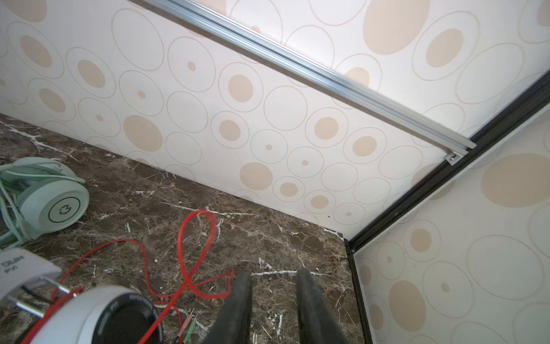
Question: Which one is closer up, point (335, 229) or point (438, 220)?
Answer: point (438, 220)

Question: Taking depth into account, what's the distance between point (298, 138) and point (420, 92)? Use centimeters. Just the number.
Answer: 27.4

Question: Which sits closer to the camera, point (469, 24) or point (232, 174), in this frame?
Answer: point (469, 24)

